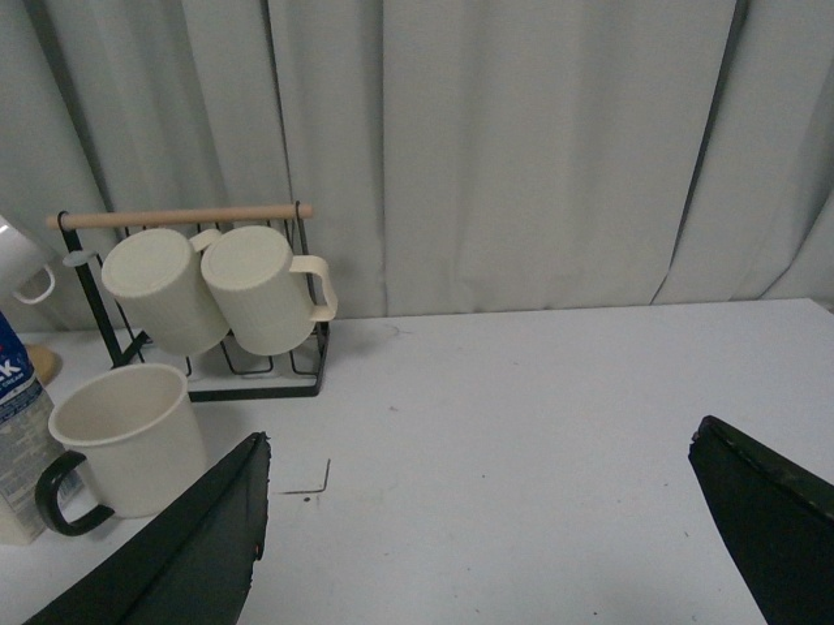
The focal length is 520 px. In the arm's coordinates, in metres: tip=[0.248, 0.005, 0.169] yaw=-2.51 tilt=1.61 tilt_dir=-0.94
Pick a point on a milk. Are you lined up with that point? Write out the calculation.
Milk: at (16, 431)
Spot straight below the gripper: below the picture
Offset right in the picture ~ -0.287 m
Offset up in the picture ~ 0.195 m
Picture right, in the arm's axes = (cos(yaw), sin(yaw)) = (cos(-2.51), sin(-2.51)) = (-0.807, -0.590)
Picture up, in the arm's axes = (-sin(yaw), cos(yaw)) = (0.590, -0.807)
Move = offset right * picture right + offset up * picture up = -0.287 * (-0.807, -0.590) + 0.195 * (0.590, -0.807) = (0.347, 0.012) m
New position = tip + move = (0.248, 0.005) + (0.347, 0.012) = (0.595, 0.017) m
Length of the move = sqrt(0.347**2 + 0.012**2) = 0.347 m
Lined up (within 0.02 m)? 0.347 >= 0.02, so no
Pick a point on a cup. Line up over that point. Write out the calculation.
Cup: at (128, 436)
Spot straight below the gripper: below the picture
Offset right in the picture ~ -0.210 m
Offset up in the picture ~ 0.194 m
Picture right, in the arm's axes = (cos(yaw), sin(yaw)) = (cos(-2.51), sin(-2.51)) = (-0.807, -0.590)
Picture up, in the arm's axes = (-sin(yaw), cos(yaw)) = (0.590, -0.807)
Move = offset right * picture right + offset up * picture up = -0.210 * (-0.807, -0.590) + 0.194 * (0.590, -0.807) = (0.284, -0.033) m
New position = tip + move = (0.248, 0.005) + (0.284, -0.033) = (0.532, -0.028) m
Length of the move = sqrt(0.284**2 + (-0.033)**2) = 0.286 m
Lined up before the move (within 0.02 m)? 0.286 >= 0.02, so no
